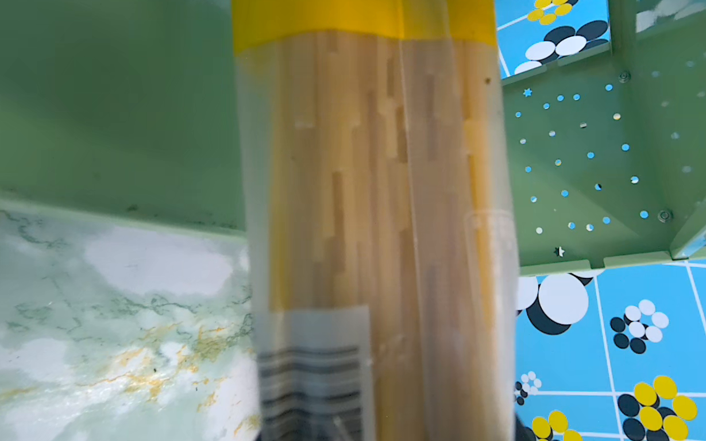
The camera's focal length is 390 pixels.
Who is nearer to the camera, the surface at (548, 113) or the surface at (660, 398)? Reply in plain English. Measured from the camera, the closer of the surface at (548, 113) and the surface at (660, 398) is the surface at (548, 113).
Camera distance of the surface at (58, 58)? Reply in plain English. The surface at (58, 58) has a depth from the camera of 9.3 centimetres.
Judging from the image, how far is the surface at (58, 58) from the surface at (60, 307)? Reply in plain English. In the real scene, the surface at (58, 58) and the surface at (60, 307) are separated by 14.5 centimetres, point to point.
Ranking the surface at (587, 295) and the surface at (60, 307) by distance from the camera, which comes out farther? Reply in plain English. From the camera's viewpoint, the farther of the surface at (587, 295) and the surface at (60, 307) is the surface at (587, 295).
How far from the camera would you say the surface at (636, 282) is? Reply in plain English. The camera depth at the surface at (636, 282) is 59.1 centimetres.
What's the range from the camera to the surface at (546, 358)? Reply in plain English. From the viewpoint of this photo, the surface at (546, 358) is 65.4 centimetres away.
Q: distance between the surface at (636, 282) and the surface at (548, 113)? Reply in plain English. distance from the surface at (636, 282) to the surface at (548, 113) is roughly 38.0 centimetres
